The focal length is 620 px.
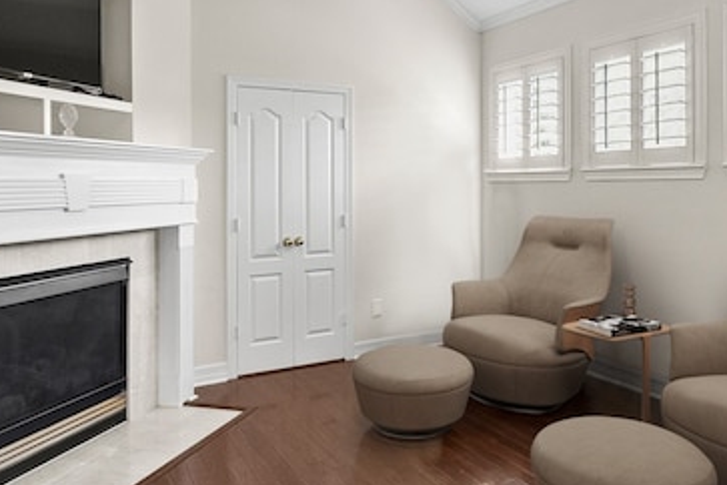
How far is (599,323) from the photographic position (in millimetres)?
3584

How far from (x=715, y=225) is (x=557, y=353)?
4.05ft

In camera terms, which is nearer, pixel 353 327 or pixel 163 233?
pixel 163 233

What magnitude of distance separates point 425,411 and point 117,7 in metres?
3.03

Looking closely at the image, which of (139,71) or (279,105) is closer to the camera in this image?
(139,71)

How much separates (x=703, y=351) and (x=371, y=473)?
68.5 inches

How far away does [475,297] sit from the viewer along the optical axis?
452cm

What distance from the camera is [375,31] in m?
5.05

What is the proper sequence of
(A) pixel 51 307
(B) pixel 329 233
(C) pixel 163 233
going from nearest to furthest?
(A) pixel 51 307 → (C) pixel 163 233 → (B) pixel 329 233

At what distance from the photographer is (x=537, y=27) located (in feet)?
15.9

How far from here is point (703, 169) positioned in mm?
3622

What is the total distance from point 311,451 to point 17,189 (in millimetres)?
1929

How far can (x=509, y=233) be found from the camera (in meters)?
5.39

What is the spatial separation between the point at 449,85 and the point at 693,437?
3616 millimetres

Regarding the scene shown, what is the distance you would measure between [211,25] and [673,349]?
3624 millimetres

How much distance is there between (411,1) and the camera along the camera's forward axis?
5192 mm

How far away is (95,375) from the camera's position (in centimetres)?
371

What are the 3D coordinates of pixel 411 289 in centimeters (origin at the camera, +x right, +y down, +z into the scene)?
(43, 39, 539)

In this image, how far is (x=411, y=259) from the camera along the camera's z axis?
211 inches

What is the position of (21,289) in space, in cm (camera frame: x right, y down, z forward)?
(-163, 21, 320)

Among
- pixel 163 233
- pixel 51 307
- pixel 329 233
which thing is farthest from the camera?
pixel 329 233

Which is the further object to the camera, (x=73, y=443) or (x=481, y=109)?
(x=481, y=109)

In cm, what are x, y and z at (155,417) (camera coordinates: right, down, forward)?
(-123, 103, 397)
